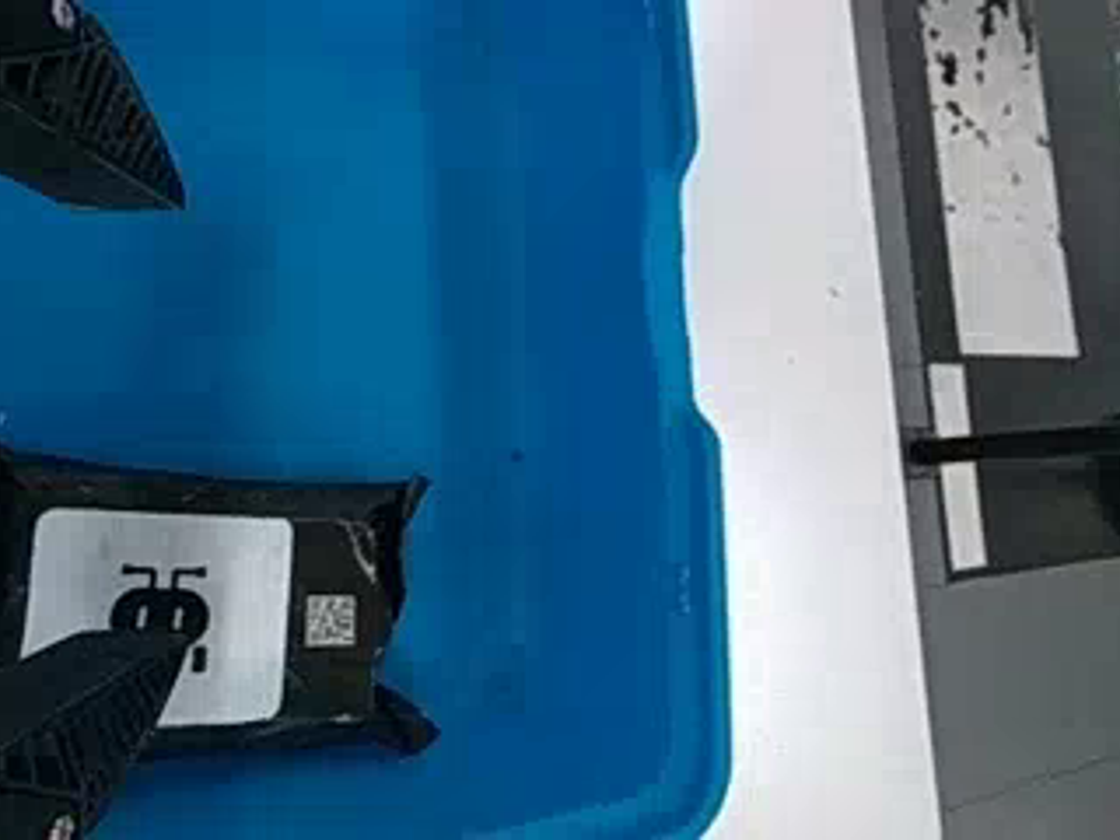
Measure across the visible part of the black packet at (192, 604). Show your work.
Physical size ≈ 7.5 cm
Edges: (179, 753), (204, 478)
Size in pixels = √((204 − 179)² + (753 − 478)²) = 276 px
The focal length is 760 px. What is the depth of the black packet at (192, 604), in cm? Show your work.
Distance from the camera = focal length × physical size ÷ size in pixels = 760 × 7.5 ÷ 276 = 20.7 cm
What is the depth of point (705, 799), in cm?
21.0
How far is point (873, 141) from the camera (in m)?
1.537
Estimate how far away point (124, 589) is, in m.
0.200
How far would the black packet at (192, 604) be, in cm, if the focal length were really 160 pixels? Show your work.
Distance from the camera = focal length × physical size ÷ size in pixels = 160 × 7.5 ÷ 276 = 4.3 cm
